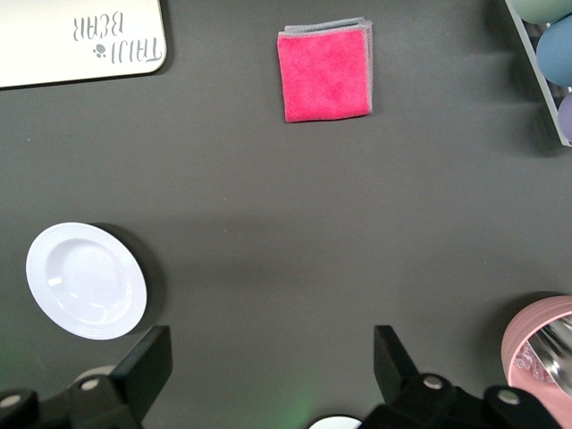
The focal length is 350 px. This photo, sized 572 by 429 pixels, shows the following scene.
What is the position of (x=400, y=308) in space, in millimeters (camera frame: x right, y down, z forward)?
(181, 150, 557)

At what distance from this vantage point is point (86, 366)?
2.233 ft

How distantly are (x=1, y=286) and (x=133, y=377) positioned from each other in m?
0.735

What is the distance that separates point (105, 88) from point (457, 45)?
1.660ft

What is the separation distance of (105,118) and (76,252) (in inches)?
9.42

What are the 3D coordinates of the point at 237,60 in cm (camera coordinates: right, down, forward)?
(-7.3, -22.0, 48.6)

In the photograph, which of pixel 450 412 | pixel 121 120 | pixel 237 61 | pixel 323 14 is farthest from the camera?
pixel 121 120

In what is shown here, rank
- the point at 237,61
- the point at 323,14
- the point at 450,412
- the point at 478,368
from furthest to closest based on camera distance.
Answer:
the point at 478,368
the point at 237,61
the point at 323,14
the point at 450,412

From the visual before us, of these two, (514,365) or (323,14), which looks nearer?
(323,14)

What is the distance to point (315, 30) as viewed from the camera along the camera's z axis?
0.455m

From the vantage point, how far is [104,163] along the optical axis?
0.557m

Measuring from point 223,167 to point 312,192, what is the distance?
0.463 feet

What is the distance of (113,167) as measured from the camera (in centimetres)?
55.7

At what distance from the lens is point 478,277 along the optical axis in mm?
527

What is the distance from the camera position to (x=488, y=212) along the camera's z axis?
1.637 feet

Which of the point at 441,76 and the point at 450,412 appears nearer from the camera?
the point at 450,412

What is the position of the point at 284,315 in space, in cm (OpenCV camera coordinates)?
(-0.7, 17.1, 58.8)

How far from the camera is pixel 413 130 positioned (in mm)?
482

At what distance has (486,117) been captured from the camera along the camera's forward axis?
0.465 meters

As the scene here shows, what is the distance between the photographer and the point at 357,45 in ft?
1.470

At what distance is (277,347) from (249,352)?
0.053 metres

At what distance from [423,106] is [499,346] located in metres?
0.401

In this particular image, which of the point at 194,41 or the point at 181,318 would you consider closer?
the point at 194,41
